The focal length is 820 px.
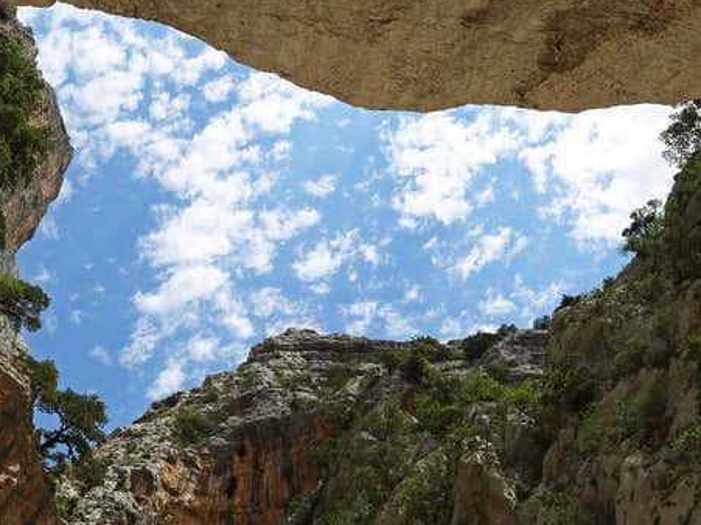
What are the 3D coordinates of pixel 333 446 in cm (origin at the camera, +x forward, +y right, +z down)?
(4847, -105, 1103)

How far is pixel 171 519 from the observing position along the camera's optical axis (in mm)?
48029

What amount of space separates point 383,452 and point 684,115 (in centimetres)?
2156

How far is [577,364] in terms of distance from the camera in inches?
1064

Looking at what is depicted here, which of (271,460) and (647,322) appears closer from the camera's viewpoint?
(647,322)

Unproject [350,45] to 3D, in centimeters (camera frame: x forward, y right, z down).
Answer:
(585, -1, -152)

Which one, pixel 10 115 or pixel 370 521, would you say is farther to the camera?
pixel 370 521

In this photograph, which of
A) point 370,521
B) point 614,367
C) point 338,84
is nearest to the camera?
point 338,84

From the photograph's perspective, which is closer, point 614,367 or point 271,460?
point 614,367

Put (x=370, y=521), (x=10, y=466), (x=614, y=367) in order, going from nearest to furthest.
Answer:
(x=10, y=466), (x=614, y=367), (x=370, y=521)

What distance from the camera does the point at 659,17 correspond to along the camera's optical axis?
565 cm

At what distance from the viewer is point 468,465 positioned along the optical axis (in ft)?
89.2

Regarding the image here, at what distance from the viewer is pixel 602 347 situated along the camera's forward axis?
2707 centimetres

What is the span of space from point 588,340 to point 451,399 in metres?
15.3

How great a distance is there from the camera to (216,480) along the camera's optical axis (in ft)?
166

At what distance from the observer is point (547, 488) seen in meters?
24.1

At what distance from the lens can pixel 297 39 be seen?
5.76 m

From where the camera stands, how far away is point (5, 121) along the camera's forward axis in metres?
22.6

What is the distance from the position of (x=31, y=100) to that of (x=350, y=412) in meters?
31.9

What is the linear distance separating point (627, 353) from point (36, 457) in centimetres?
1659

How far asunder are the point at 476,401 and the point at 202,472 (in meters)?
21.8

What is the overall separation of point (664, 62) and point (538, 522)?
64.2 ft

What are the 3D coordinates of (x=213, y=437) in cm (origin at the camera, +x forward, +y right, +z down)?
(5344, -911, 1163)
